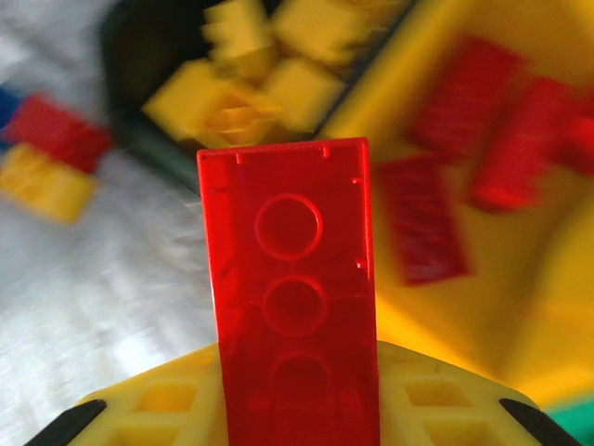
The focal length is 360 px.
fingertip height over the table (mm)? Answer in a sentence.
I'd estimate 113 mm.
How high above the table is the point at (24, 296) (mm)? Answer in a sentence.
Its height is 0 mm.
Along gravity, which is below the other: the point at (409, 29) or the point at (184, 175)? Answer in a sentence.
It's the point at (184, 175).
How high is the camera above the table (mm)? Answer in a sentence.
It's 210 mm up.
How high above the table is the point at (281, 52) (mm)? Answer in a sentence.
Its height is 25 mm.
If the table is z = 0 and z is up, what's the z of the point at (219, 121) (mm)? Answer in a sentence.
It's 39 mm up.
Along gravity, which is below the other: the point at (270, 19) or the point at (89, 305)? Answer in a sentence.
The point at (89, 305) is lower.
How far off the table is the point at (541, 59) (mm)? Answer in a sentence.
Its height is 27 mm.
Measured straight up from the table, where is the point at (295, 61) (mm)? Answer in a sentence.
It's 33 mm up.
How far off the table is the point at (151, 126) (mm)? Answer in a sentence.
It's 37 mm up.
